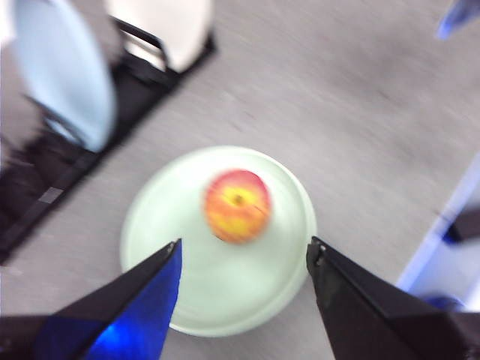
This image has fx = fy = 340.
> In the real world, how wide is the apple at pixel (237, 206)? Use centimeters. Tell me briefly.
Something like 6 centimeters.
